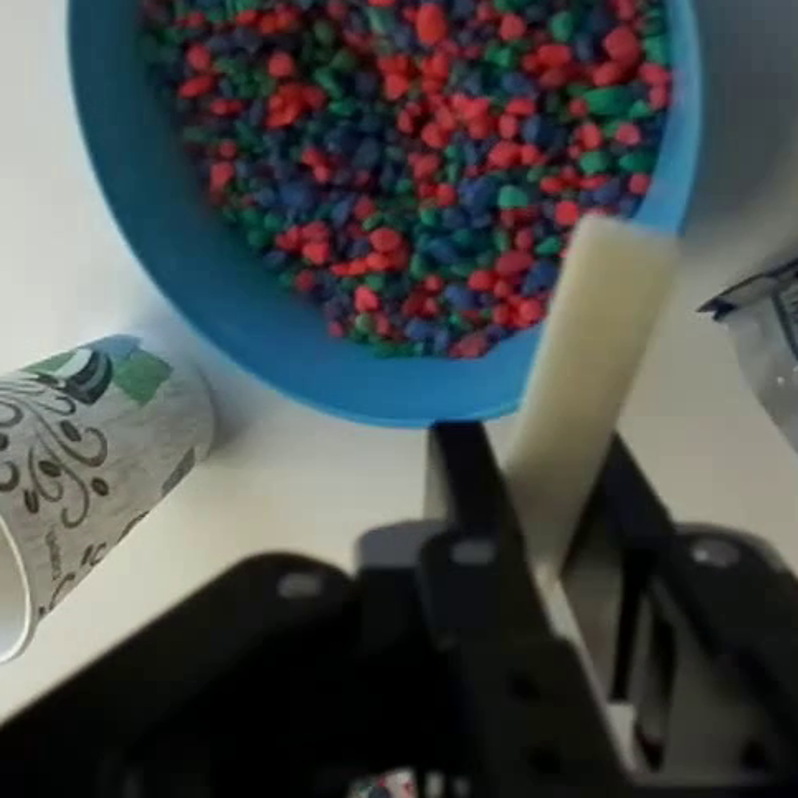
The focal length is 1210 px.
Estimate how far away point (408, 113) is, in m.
0.33
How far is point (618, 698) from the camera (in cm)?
14.1
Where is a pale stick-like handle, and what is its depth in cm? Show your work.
Location: (623, 258)
Edges: (522, 408), (613, 433)
Size in the image = sqrt((613 - 522)^2 + (433 - 408)^2) = 94 px
Actual size: about 1.1 cm
Depth = focal length * actual size / size in the image = 1210 * 1.1 / 94 = 14.2 cm
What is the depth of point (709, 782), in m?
0.10
